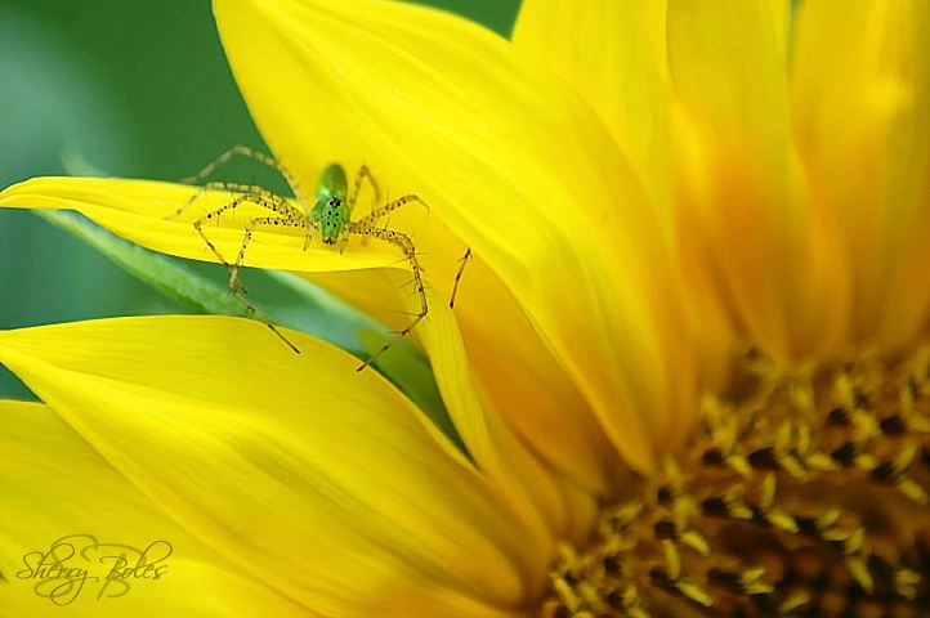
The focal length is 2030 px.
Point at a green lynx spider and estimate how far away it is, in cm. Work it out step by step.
Position in the image: (309, 223)
Edge pixels: (186, 179), (420, 267)
Size in pixels = √((420 - 186)² + (267 - 179)²) = 250 px
Real size ≈ 3.0 cm
Distance = focal length · real size / size in pixels = 2030 · 3.0 / 250 = 24.4 cm
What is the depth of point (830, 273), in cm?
25.3
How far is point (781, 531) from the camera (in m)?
0.266
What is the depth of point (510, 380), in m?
0.251
